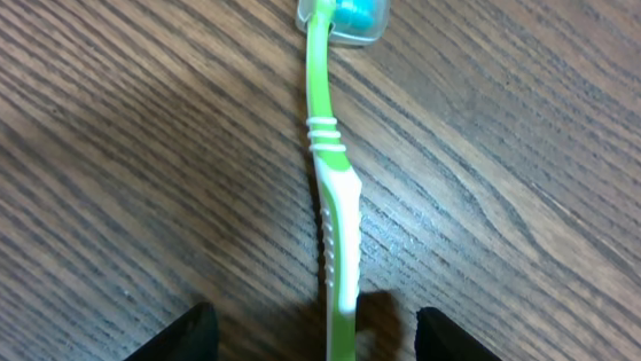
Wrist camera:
**Question:** What is the depth value of the spot at pixel (7, 205)?
**Answer:** Around 9.2 cm.

**Question:** Find the distance between the spot at pixel (276, 120) and the spot at pixel (322, 28).
**Answer:** Best guess: 2.7 cm.

**Question:** Give me the depth of the spot at pixel (490, 291).
**Answer:** Close to 10.9 cm.

